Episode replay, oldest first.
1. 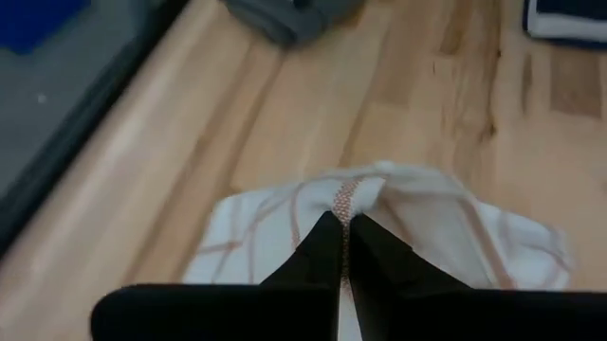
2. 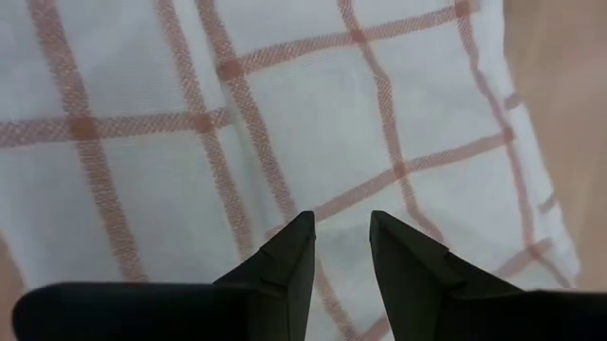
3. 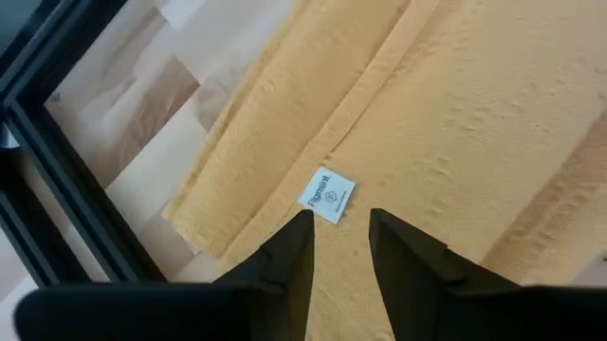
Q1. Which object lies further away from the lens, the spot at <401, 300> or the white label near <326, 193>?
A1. the white label near <326, 193>

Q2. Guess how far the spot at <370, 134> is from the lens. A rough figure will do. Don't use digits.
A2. nineteen centimetres

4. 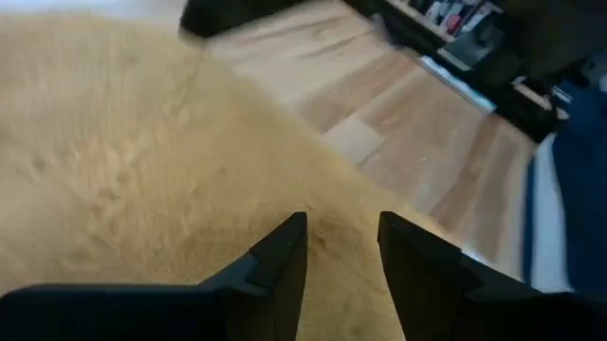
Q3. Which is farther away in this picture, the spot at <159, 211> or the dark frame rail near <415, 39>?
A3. the dark frame rail near <415, 39>

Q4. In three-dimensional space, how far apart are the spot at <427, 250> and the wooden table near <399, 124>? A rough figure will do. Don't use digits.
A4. twenty-seven centimetres

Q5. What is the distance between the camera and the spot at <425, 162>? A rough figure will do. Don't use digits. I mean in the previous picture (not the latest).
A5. eighteen centimetres

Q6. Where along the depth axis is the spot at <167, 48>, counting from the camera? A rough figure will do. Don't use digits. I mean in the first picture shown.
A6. forty-three centimetres

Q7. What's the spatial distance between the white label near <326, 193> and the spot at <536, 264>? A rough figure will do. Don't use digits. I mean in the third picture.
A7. twelve centimetres

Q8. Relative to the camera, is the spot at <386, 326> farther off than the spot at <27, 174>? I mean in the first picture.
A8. no

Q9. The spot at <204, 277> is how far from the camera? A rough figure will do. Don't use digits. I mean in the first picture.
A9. twenty-eight centimetres

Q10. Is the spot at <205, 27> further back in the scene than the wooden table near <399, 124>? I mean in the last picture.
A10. no

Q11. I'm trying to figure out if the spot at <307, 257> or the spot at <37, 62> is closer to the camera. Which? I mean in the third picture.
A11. the spot at <307, 257>

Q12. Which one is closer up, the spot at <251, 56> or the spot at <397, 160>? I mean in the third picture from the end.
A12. the spot at <251, 56>

